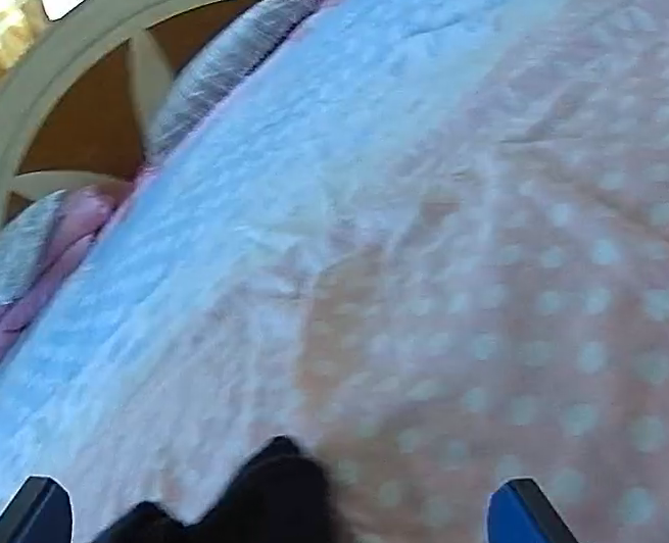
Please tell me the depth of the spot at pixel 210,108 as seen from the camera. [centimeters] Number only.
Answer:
156.3
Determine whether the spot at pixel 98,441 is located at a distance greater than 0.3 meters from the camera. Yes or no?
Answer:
yes
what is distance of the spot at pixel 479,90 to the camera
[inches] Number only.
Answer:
15.1
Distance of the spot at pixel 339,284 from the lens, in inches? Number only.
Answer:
12.9
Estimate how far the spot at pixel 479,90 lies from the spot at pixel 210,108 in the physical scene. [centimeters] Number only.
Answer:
128.5
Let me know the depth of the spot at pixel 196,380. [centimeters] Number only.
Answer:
38.4
